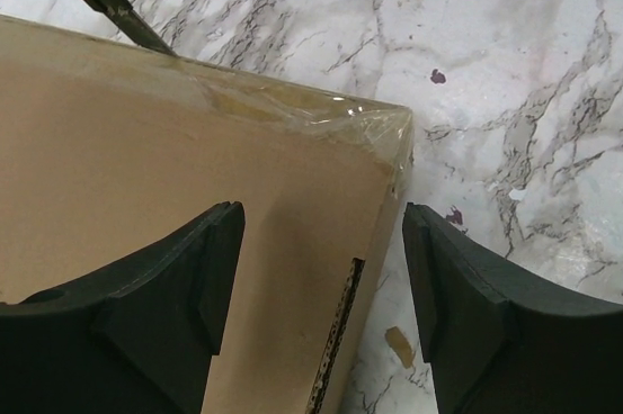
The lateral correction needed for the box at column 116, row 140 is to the left.
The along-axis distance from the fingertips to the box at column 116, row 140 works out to 3.7 cm.
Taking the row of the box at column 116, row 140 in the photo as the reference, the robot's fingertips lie below it.
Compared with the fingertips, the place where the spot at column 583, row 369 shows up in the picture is lower.
